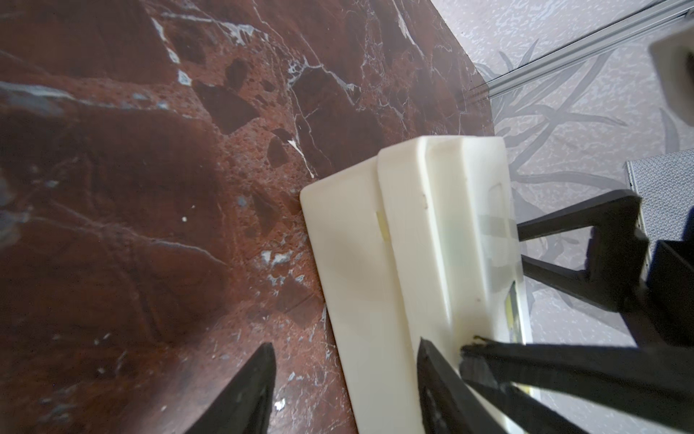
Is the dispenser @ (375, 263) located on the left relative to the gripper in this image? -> No
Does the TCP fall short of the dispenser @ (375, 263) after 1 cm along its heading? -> Yes
